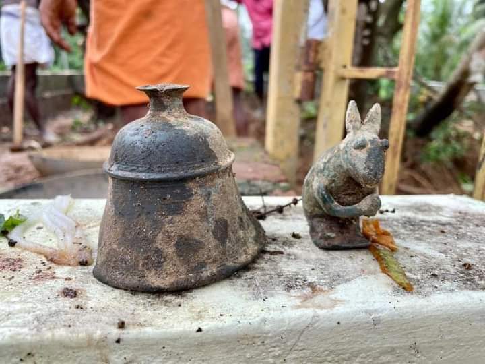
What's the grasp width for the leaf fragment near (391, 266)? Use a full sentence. Measured across, the leaf fragment near (391, 266) comes to 1.2cm.
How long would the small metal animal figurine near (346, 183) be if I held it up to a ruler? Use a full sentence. The maximum extent of the small metal animal figurine near (346, 183) is roughly 10.0cm.
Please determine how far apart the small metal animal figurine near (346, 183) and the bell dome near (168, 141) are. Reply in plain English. Straight-line distance, the small metal animal figurine near (346, 183) to the bell dome near (168, 141): 11.9cm.
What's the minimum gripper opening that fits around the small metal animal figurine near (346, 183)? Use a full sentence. The small metal animal figurine near (346, 183) is roughly 4.7cm across.
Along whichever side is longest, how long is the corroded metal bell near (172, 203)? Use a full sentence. Along its longest axis, the corroded metal bell near (172, 203) measures 12.5cm.
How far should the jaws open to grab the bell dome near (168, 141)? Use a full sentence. In reality, the bell dome near (168, 141) is 6.8cm wide.
